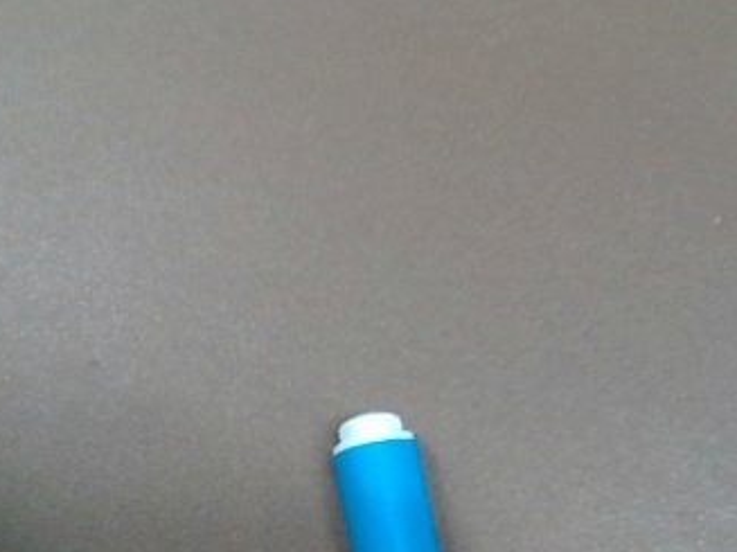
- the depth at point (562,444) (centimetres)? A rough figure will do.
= 16
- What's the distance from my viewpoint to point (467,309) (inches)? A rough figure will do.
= 7
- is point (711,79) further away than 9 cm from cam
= yes
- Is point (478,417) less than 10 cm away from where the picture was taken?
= no
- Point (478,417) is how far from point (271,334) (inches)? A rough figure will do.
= 2
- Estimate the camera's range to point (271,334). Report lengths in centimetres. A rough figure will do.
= 18
